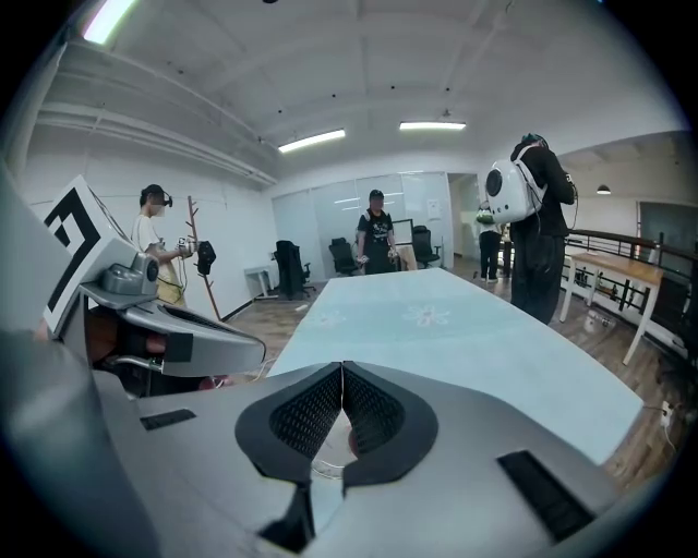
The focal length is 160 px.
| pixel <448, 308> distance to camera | 520 mm |
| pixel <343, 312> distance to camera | 632 mm |
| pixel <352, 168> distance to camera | 3240 mm |
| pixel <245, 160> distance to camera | 2668 mm |
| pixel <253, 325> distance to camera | 2165 mm |
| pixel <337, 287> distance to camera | 965 mm |
